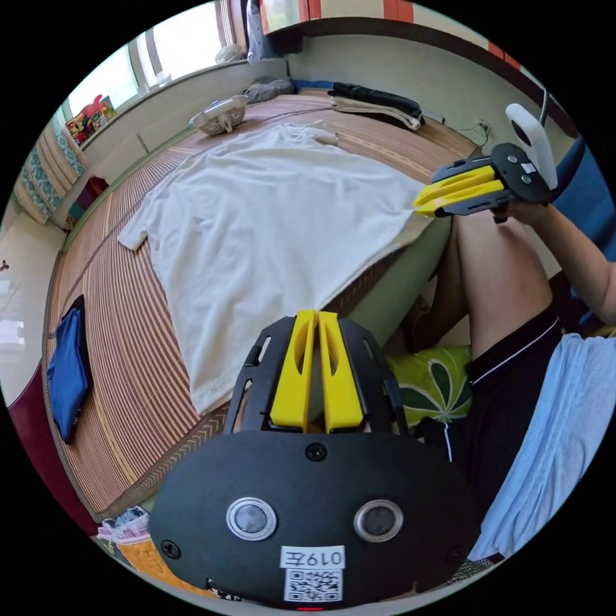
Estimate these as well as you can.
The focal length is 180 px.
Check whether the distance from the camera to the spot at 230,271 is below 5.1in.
Nope
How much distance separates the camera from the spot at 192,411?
8.6in
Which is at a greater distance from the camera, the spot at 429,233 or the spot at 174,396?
The spot at 429,233
